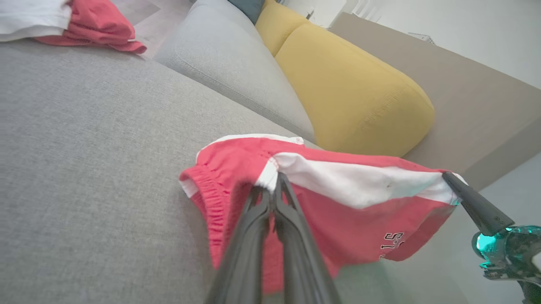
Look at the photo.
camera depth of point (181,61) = 20.4 in
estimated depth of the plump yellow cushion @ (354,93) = 29.7 in
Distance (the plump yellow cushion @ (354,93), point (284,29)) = 44.0 in
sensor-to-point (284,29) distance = 61.1 in
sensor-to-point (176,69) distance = 20.2 in
